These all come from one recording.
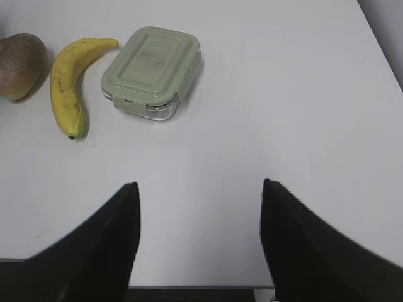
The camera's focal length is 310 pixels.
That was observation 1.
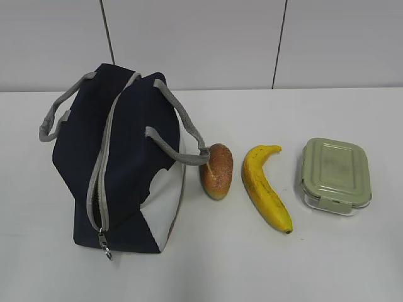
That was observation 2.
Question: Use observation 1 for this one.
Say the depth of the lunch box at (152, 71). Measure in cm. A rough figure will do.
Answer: 40 cm

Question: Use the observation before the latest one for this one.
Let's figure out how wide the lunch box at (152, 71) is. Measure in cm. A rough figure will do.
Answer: 11 cm

